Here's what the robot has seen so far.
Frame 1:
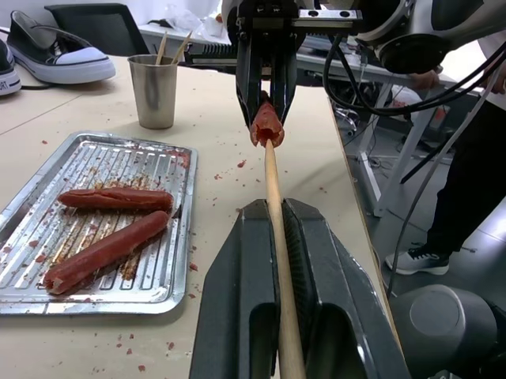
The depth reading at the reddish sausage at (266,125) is 0.150 meters.
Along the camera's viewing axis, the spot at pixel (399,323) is 0.359 meters out.
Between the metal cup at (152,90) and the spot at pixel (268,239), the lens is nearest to the spot at pixel (268,239).
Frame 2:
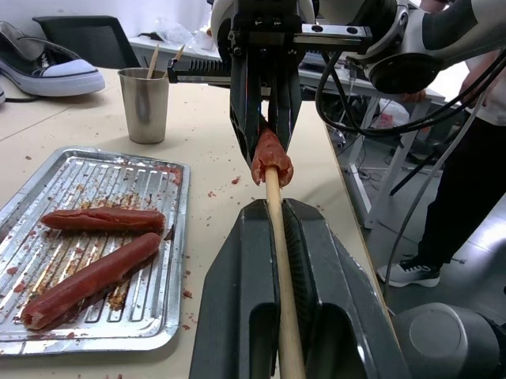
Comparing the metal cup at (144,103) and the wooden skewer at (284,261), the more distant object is the metal cup.
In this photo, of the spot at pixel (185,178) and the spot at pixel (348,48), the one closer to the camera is the spot at pixel (348,48).
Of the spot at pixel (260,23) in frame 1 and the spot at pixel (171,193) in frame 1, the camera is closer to the spot at pixel (260,23) in frame 1.
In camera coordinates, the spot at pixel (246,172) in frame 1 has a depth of 0.357 meters.
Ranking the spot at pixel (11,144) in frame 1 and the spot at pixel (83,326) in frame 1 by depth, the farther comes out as the spot at pixel (11,144) in frame 1.
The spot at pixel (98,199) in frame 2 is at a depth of 0.289 meters.
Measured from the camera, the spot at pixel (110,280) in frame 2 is 0.206 meters away.
